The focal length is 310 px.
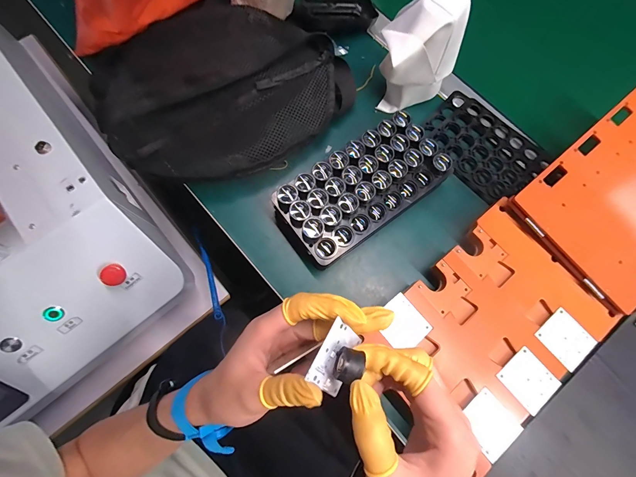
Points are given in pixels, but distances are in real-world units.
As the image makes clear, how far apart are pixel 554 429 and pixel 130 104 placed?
584 mm

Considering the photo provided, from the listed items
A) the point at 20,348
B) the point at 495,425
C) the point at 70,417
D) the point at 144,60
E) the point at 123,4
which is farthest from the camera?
the point at 70,417

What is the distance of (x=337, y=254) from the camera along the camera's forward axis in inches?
12.99

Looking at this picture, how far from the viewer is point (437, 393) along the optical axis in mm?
188

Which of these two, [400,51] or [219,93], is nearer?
[400,51]

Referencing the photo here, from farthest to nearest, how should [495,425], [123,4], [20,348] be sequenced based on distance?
1. [20,348]
2. [123,4]
3. [495,425]

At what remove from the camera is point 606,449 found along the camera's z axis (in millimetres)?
309

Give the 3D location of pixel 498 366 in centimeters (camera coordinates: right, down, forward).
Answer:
(17.9, 12.7, 30.4)

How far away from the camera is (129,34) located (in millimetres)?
364

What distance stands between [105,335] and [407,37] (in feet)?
1.81

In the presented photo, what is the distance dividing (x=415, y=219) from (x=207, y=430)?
0.31m

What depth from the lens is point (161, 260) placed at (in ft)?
1.47

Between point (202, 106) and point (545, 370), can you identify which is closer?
point (545, 370)

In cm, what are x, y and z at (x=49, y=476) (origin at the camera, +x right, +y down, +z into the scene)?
(-23.6, 20.9, 26.9)

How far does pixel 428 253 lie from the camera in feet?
1.20

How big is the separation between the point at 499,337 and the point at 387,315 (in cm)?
17.5

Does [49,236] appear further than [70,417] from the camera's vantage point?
No

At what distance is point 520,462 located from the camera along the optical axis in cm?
30.8

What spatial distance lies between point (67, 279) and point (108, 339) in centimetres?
10.7

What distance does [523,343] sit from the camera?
1.018ft

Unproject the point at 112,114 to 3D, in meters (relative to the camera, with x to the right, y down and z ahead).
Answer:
(-0.243, -0.146, 0.362)

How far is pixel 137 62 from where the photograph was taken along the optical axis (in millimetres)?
358

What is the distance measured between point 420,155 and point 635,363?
327mm
